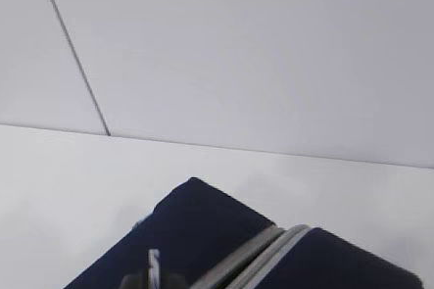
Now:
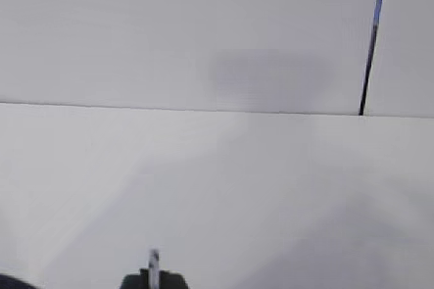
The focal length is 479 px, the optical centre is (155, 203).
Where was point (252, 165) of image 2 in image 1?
[338, 202]
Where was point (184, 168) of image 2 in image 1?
[277, 199]
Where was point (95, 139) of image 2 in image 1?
[201, 171]
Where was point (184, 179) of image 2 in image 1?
[277, 208]
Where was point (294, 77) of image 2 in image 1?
[382, 133]
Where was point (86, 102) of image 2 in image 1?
[195, 141]
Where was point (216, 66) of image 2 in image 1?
[313, 118]
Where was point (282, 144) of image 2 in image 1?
[367, 187]
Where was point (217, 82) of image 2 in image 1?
[313, 132]
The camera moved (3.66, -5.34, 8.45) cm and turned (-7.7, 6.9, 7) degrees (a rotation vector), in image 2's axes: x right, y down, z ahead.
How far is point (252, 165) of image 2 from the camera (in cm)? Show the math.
Same point in image 1: (338, 202)
Lens distortion: small
With the camera's turn undone = (338, 202) rotated by (7.7, -6.9, -7) degrees = (271, 120)
Disparity in y = 120 - 165 = -45 px
Pixels from centre = 120 - 203 = -83 px
Depth = (focal length × move down - pixels from centre × move ahead) / disparity = (479 × (-5.34) - (-83) × 8.45) / (-45) = (-2557.86 - (-701.35)) / (-45) = -1856.51 / (-45) = 41.3 cm
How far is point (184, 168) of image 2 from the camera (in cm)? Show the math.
Same point in image 1: (277, 199)
Lens distortion: small
With the camera's turn undone = (277, 199) rotated by (7.7, -6.9, -7) degrees = (213, 124)
Disparity in y = 124 - 168 = -44 px
Pixels from centre = 124 - 203 = -79 px
Depth = (focal length × move down - pixels from centre × move ahead) / disparity = (479 × (-5.34) - (-79) × 8.45) / (-44) = (-2557.86 - (-667.55)) / (-44) = -1890.31 / (-44) = 43.0 cm
